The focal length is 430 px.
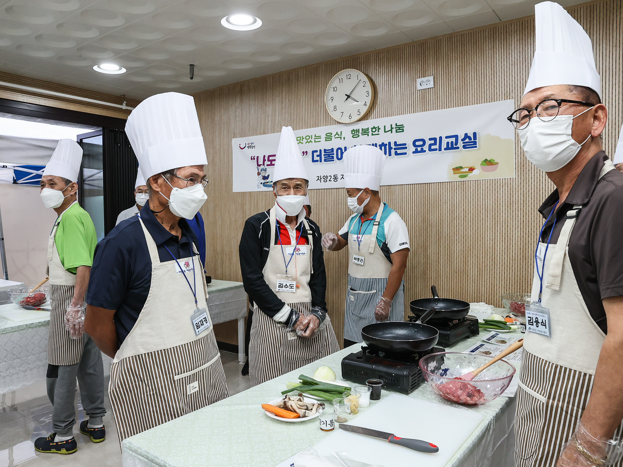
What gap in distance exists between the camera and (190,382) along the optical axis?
69.3 inches

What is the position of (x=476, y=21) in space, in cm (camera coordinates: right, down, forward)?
(124, -160, 329)

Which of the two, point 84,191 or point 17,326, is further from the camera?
point 84,191

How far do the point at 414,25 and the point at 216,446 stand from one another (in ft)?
10.6

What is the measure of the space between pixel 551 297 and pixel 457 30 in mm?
2912

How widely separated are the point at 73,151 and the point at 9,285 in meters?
1.78

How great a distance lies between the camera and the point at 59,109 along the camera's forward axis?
4796 millimetres

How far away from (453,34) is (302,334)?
2677 mm

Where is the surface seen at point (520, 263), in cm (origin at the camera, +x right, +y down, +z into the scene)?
(157, 23, 329)

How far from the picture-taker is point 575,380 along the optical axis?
116cm

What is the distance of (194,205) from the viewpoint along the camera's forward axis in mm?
1763

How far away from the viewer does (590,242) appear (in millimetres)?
1089

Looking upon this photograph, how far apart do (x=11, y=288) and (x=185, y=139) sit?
3278mm

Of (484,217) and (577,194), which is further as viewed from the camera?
(484,217)

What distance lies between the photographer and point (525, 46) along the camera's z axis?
3.20 meters

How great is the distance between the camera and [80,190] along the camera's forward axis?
216 inches

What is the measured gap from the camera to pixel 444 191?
11.8 feet

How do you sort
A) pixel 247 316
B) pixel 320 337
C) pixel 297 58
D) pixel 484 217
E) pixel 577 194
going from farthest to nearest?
pixel 247 316, pixel 297 58, pixel 484 217, pixel 320 337, pixel 577 194

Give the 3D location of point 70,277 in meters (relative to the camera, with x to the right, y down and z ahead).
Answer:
(-1.68, 0.30, 2.97)

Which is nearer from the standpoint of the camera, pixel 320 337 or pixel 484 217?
pixel 320 337

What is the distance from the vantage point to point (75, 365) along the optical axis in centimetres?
299

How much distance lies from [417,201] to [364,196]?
0.67m

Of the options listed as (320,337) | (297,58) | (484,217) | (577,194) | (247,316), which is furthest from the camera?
(247,316)
